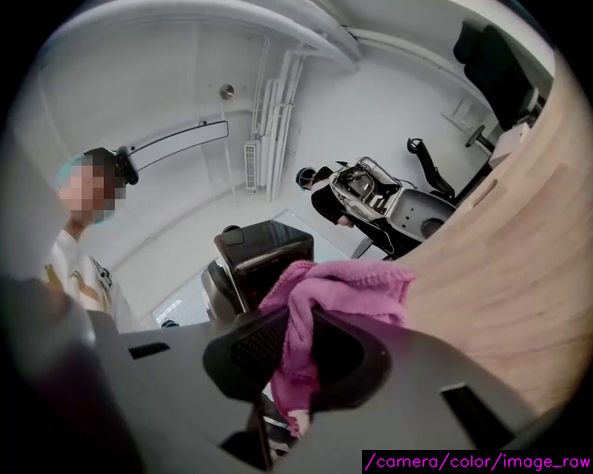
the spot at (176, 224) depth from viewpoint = 219 cm
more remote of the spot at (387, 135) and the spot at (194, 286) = the spot at (194, 286)
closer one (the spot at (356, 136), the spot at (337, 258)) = the spot at (356, 136)
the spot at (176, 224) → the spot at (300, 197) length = 258 cm
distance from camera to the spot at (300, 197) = 290 cm
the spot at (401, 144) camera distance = 128 cm
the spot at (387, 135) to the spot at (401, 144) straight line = 20 cm
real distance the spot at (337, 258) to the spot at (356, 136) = 205 cm
